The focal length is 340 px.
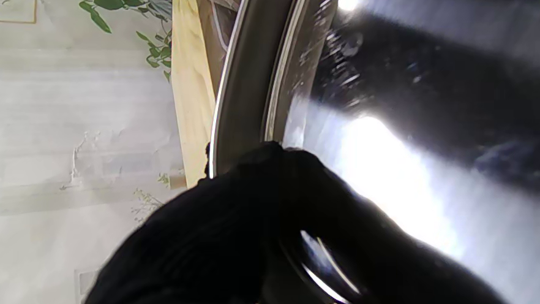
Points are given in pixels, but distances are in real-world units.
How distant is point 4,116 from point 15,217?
20.3 cm

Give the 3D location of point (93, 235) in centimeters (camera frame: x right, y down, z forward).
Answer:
(-32.4, 15.2, 61.1)

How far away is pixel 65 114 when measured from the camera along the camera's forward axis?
67.9 centimetres

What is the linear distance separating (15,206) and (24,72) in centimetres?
28.2

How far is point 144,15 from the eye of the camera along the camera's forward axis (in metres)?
0.847

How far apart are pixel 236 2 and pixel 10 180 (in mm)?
714

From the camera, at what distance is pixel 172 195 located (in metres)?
0.692

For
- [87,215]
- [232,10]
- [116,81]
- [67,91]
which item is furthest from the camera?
[232,10]

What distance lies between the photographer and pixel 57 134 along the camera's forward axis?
0.658 metres

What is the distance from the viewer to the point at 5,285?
53.8cm

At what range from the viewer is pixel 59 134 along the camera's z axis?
0.660 metres

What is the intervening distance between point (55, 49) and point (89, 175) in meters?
0.301

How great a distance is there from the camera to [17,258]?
558 mm

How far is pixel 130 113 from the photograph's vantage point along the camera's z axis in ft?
2.387

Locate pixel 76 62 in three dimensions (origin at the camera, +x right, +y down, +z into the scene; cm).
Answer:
(-42.2, -19.4, 73.1)

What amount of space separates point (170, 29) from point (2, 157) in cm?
46.8

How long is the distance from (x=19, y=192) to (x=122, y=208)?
17.5 centimetres

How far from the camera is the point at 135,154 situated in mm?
697

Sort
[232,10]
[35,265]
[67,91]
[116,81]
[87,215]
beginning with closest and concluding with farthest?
[35,265]
[87,215]
[67,91]
[116,81]
[232,10]

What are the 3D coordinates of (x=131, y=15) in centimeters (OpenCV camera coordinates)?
(-34.2, -33.7, 83.4)

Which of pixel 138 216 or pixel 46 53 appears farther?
pixel 46 53
